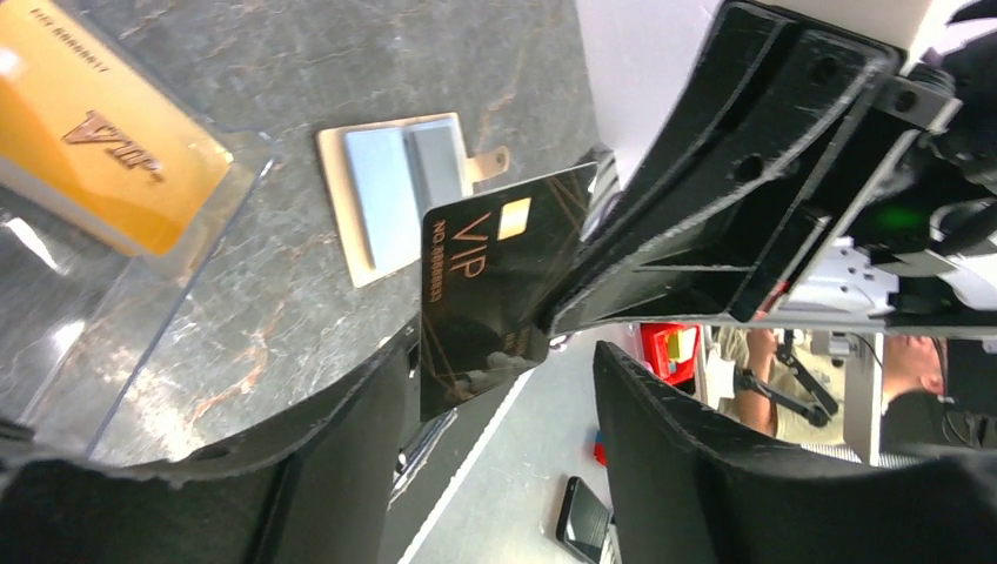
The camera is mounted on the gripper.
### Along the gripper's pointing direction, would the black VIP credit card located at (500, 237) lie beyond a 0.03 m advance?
No.

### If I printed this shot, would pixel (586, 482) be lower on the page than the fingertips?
Yes.

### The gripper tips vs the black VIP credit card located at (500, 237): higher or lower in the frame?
Lower.

